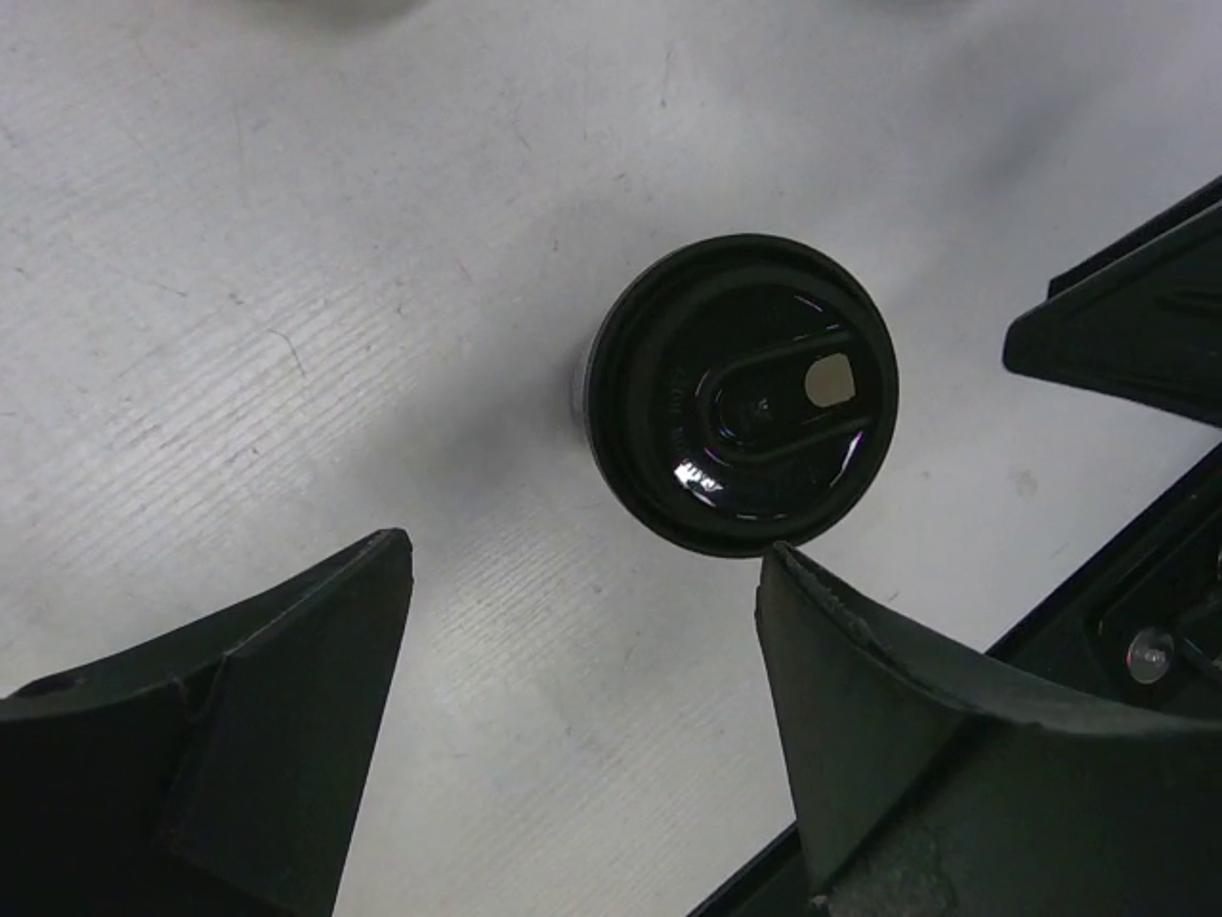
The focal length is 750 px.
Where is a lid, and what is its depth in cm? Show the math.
Position in the image: (745, 383)
Edge pixels: (741, 235), (741, 554)
Apparent span = 554 - 235 = 319 px
True span: about 8.5 cm
Depth = focal length * true span / apparent span = 750 * 8.5 / 319 = 20.0 cm
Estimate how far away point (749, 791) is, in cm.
33.3
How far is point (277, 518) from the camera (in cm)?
27.1
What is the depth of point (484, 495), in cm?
28.9
